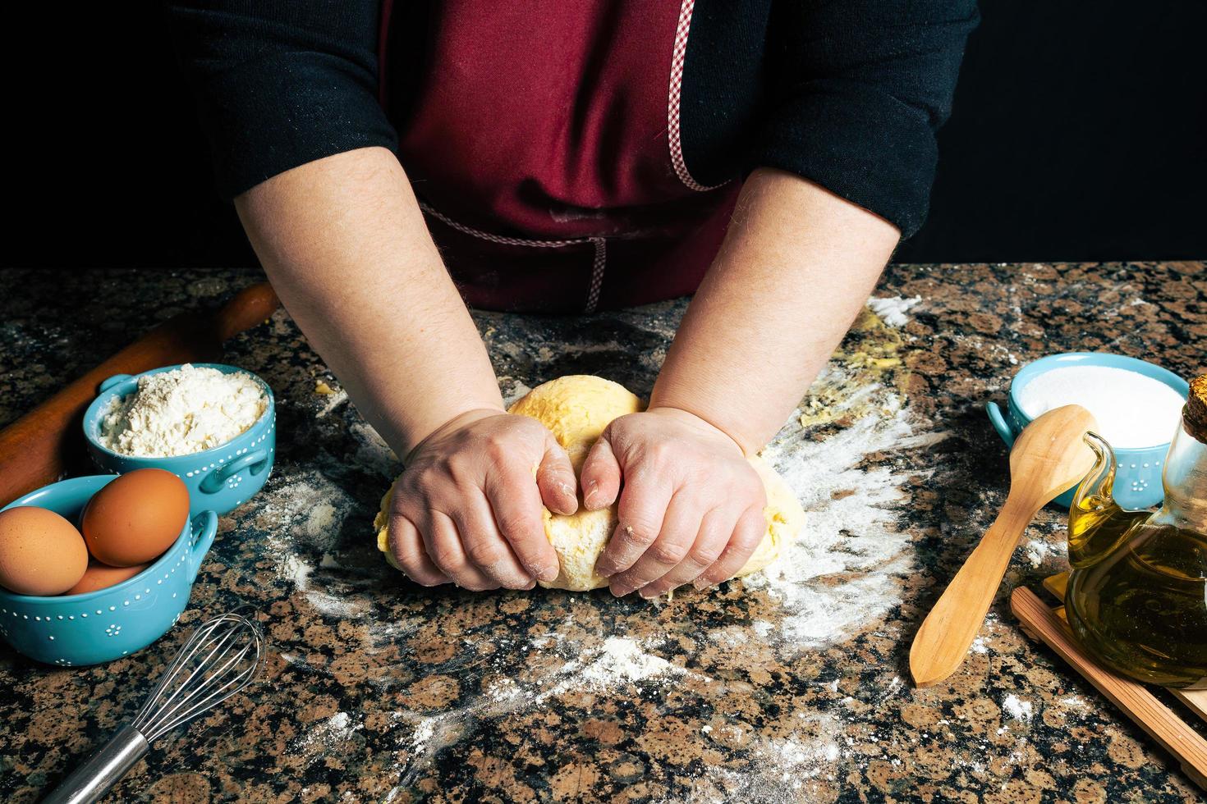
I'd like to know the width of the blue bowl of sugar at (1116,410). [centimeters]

10.0

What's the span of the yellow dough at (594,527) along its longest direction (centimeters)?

23.4

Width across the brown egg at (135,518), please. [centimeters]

4.4

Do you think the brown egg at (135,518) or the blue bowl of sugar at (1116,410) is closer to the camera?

brown egg

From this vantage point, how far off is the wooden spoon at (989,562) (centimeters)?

66.3

